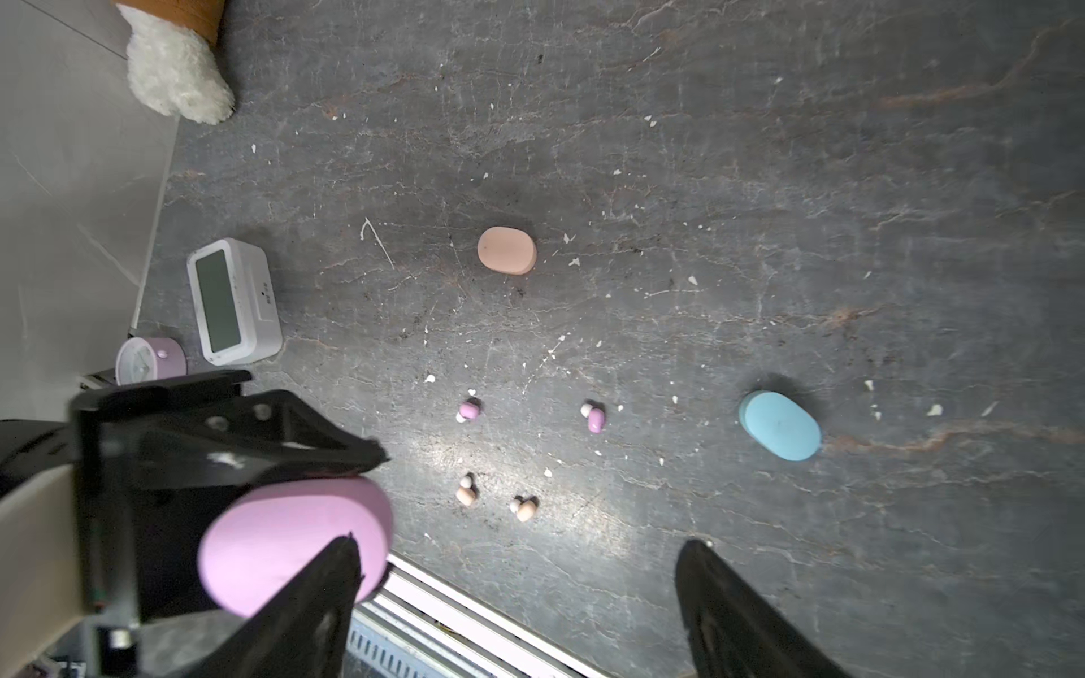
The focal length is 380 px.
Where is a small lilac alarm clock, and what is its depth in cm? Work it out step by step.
Location: (150, 357)
Edge pixels: (116, 363), (184, 353)
Size in the image = sqrt((184 - 116)^2 + (363 - 353)^2) = 69 px
Real size ≈ 9.1 cm
Depth = focal length * real size / size in the image = 380 * 9.1 / 69 = 50.1 cm
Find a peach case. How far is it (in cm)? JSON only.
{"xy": [506, 250], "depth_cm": 37.8}
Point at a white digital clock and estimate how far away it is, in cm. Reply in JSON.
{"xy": [233, 300], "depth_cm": 44.8}
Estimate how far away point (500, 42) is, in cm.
40.7
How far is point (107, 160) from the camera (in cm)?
54.6
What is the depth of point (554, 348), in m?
0.390
